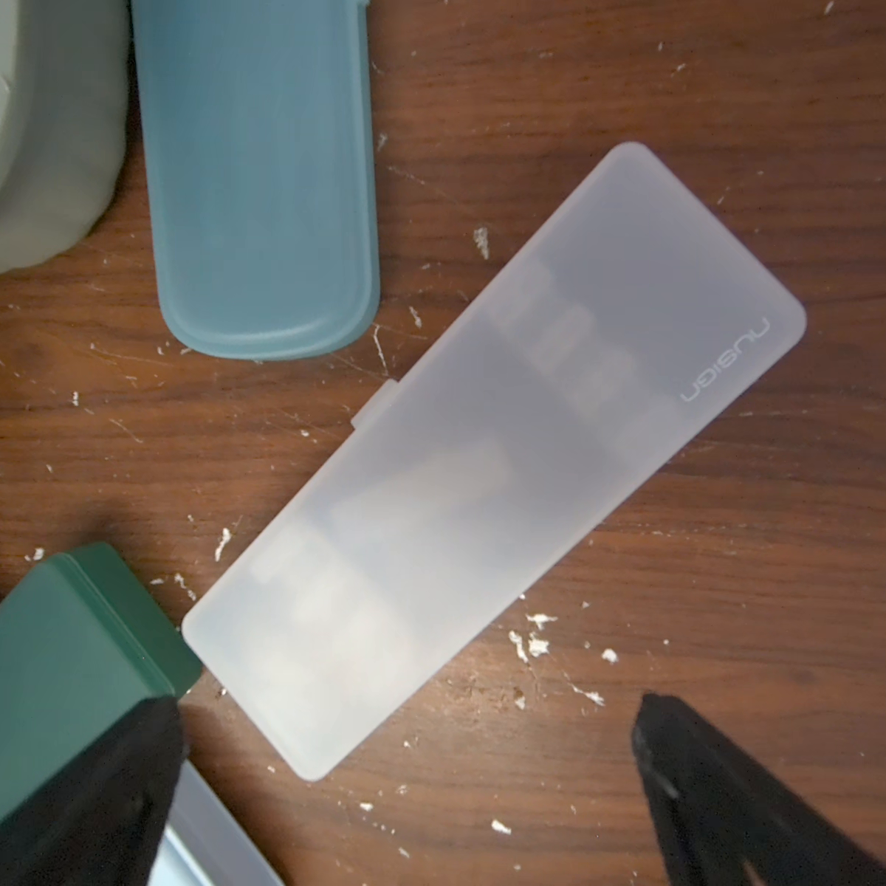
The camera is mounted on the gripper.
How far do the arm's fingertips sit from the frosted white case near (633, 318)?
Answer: 11.8 centimeters.
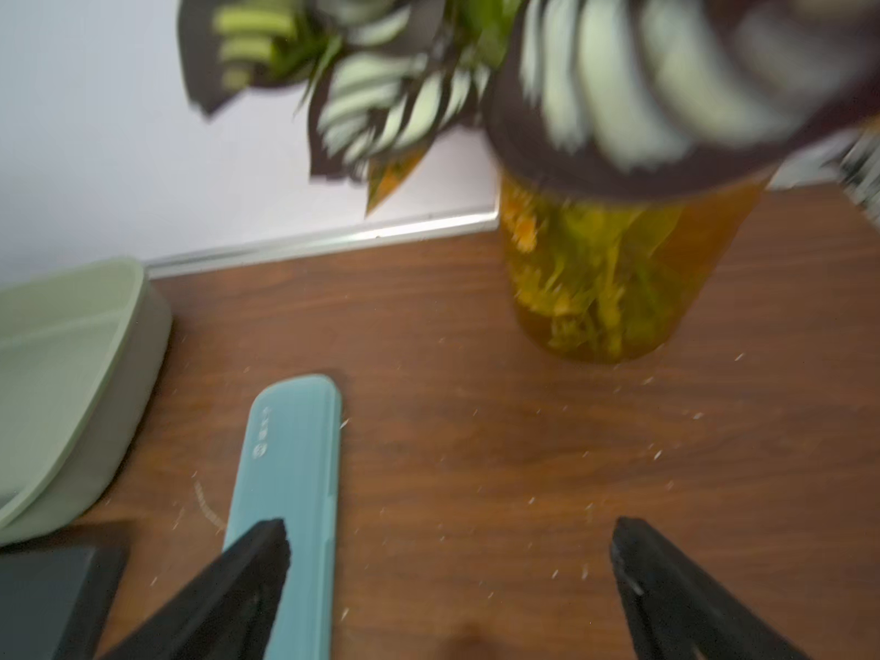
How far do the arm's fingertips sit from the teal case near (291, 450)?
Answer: 21.3 centimeters.
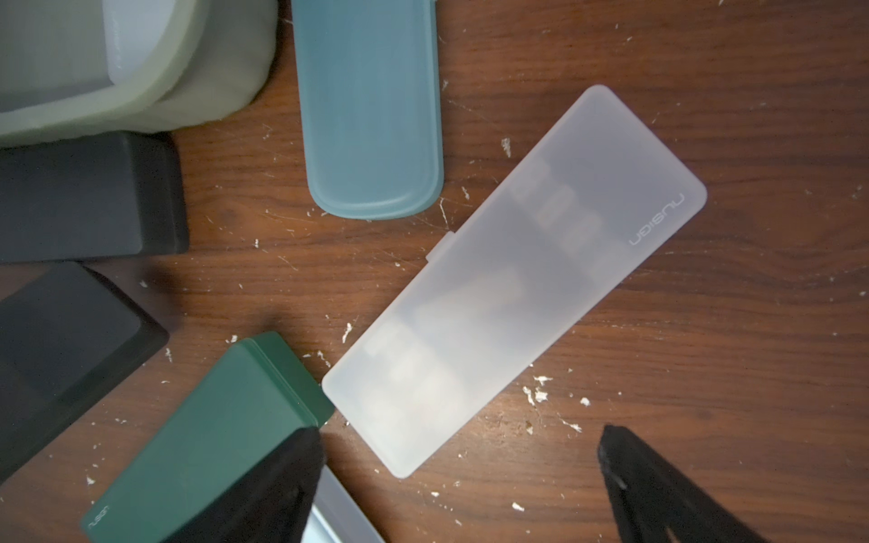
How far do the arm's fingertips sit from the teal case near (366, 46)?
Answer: 17.6 centimeters.
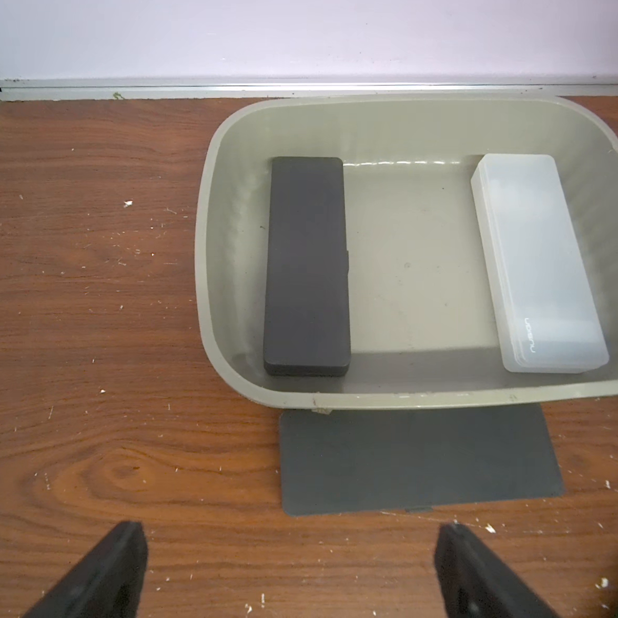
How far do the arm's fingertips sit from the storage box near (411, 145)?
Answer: 35.1 centimeters.
